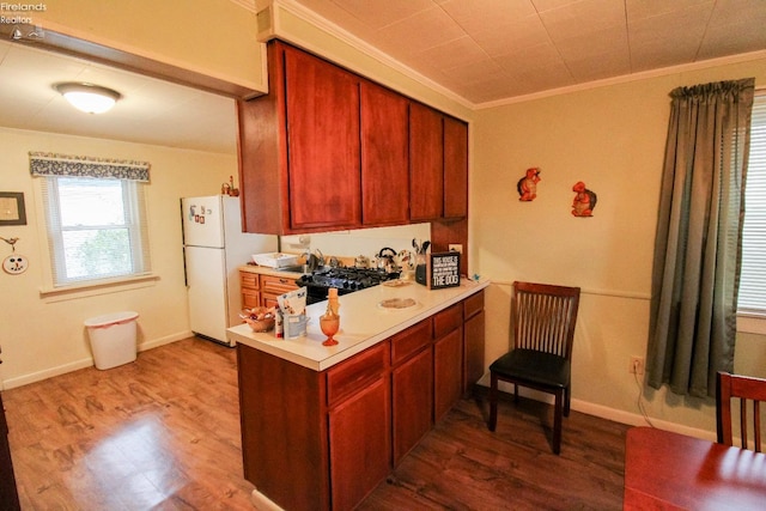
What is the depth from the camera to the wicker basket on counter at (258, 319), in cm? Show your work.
Opposite edges: (240, 315), (275, 315)
True size across the view: about 17.5 cm
Apparent size = 275 - 240 = 35 px
Focal length: about 370 px
Depth = focal length * true size / apparent size = 370 * 17.5 / 35 = 185.0 cm
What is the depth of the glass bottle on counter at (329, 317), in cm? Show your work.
Opposite edges: (329, 288), (329, 346)
True size across the view: about 26.4 cm
Apparent size = 346 - 288 = 58 px
Depth = focal length * true size / apparent size = 370 * 26.4 / 58 = 168.4 cm
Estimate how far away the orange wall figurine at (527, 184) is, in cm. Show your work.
Opposite edges: (532, 167), (524, 202)
True size across the view: about 27.9 cm
Apparent size = sqrt((532 - 524)^2 + (202 - 167)^2) = 36 px
Depth = focal length * true size / apparent size = 370 * 27.9 / 36 = 286.8 cm
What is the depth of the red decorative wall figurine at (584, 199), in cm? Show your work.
Opposite edges: (581, 181), (581, 217)
True size across the view: about 26.1 cm
Apparent size = 217 - 181 = 36 px
Depth = focal length * true size / apparent size = 370 * 26.1 / 36 = 268.2 cm
